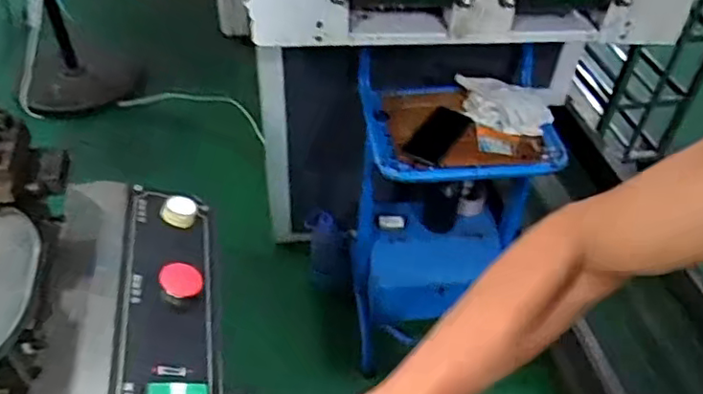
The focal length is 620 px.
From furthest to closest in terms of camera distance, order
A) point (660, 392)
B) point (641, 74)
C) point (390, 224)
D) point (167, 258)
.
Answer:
point (641, 74)
point (390, 224)
point (660, 392)
point (167, 258)

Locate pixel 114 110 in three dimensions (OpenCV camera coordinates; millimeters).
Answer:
(-779, -287, 2106)

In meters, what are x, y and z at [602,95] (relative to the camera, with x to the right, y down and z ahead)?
(0.767, -0.311, 1.822)

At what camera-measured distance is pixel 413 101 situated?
3.999ft

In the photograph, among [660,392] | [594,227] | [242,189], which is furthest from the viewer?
[242,189]

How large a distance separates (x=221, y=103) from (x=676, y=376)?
1.610 metres

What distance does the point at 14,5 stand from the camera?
77.25 inches

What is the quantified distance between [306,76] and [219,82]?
99.9 centimetres

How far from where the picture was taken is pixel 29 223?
1.760ft

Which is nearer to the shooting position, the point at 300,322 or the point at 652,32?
the point at 652,32

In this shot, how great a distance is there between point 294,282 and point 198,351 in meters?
0.962

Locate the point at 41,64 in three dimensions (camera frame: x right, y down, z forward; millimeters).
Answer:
(-991, -427, 2067)

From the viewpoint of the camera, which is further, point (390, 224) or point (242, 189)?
point (242, 189)

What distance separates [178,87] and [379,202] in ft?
3.328

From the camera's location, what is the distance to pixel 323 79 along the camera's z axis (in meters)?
1.292

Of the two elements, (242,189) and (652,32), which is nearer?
(652,32)

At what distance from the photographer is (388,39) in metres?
0.935

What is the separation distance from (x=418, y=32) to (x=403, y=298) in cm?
67.4

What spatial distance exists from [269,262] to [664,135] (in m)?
1.300

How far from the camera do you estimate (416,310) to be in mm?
1443

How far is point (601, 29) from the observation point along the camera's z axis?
38.80 inches

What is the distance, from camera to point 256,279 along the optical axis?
151.2 centimetres

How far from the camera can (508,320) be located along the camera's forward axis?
1.456ft
